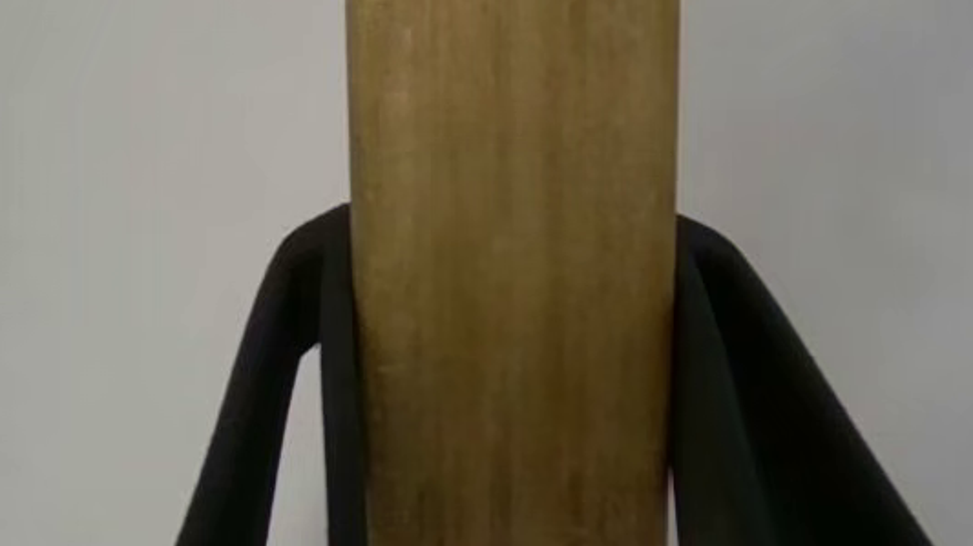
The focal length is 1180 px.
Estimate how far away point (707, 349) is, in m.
0.10
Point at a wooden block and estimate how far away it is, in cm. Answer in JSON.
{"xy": [512, 11], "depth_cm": 10.0}
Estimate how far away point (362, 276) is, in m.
0.10
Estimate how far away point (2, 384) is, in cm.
20.8
